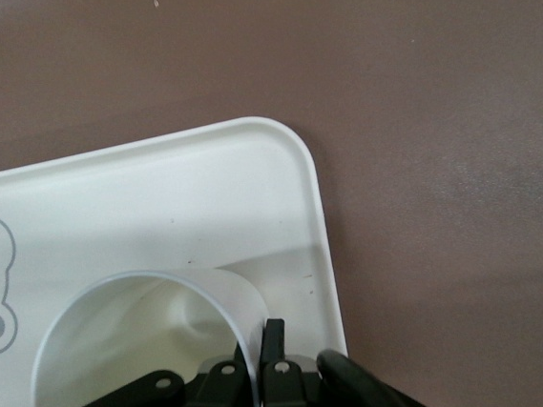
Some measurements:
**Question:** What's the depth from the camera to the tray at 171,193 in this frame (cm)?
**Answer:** 21 centimetres.

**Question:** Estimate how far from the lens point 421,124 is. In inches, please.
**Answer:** 7 inches.

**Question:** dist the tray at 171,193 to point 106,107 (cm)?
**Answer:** 7 centimetres.

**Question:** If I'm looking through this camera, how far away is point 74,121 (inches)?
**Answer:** 9 inches.

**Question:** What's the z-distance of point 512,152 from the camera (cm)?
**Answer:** 18 centimetres.

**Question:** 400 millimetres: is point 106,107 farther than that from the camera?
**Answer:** Nope.

